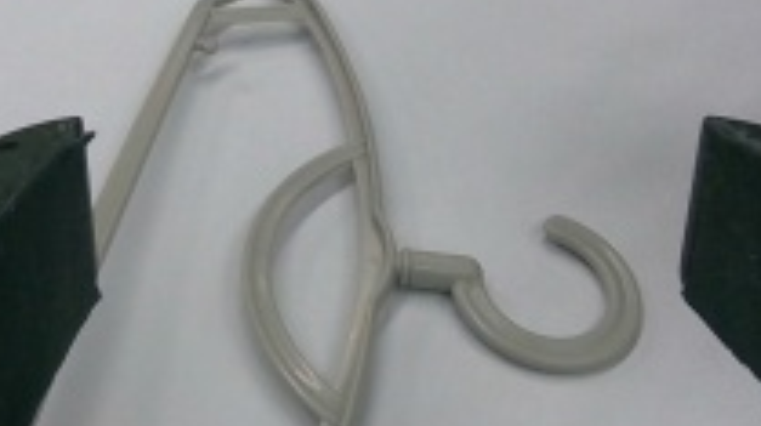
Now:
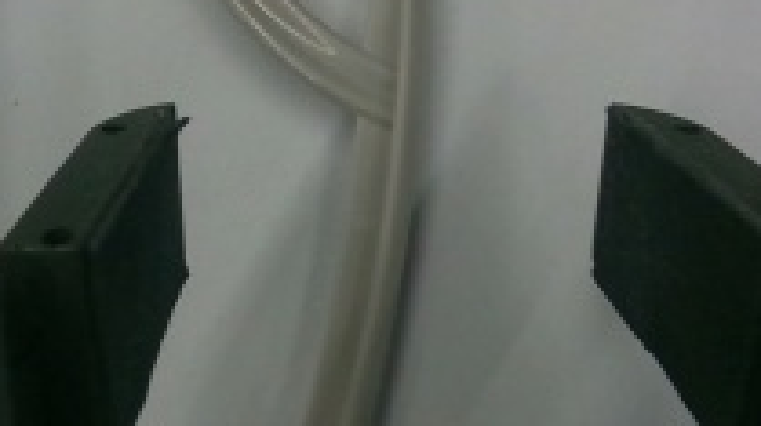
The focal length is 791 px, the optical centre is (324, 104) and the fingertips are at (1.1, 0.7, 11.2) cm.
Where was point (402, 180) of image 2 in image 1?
out of view
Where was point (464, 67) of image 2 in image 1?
[383, 416]
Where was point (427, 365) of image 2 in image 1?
out of view
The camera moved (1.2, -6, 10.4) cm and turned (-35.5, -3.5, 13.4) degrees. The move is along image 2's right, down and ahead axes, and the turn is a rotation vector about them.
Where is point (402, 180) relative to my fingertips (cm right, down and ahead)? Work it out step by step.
Same point in image 1: out of view, so can't triangulate
Depth ≈ 12.3 cm
Right of the camera = (x - centre x) × depth / focal length = (402 - 324) × 12.3 / 791 = 1.2 cm
Down from the camera = (y - centre y) × depth / focal length = (180 - 104) × 12.3 / 791 = 1.2 cm
Offset = (right, down, depth) - fingertips = (1.2, 1.2, 12.3) - (1.1, 0.7, 11.2) = (0.1, 0.5, 1.1) cm
Between the fingers? maybe
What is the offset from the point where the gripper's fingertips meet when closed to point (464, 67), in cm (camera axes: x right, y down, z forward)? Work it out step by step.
Same point in image 1: (383, 416)
Lens distortion: small
Corrected for the turn = (383, 416) rotated by (35.5, 3.5, -13.4) degrees = (441, -116)
Parallax in y = -116 - 67 = -183 px
Pixels from centre = -116 - 104 = -220 px
Depth = (focal length × move down - pixels from centre × move ahead) / parallax = (791 × (-6) - (-220) × 10.4) / (-183) = (-4746 - (-2288)) / (-183) = -2458 / (-183) = 13.4 cm
Right of the camera = (x - centre x) × depth / focal length = (464 - 324) × 13.4 / 791 = 2.4 cm
Down from the camera = (y - centre y) × depth / focal length = (67 - 104) × 13.4 / 791 = -0.6 cm
Offset = (right, down, depth) - fingertips = (2.4, -0.6, 13.4) - (1.1, 0.7, 11.2) = (1.3, -1.3, 2.2) cm
Between the fingers? no
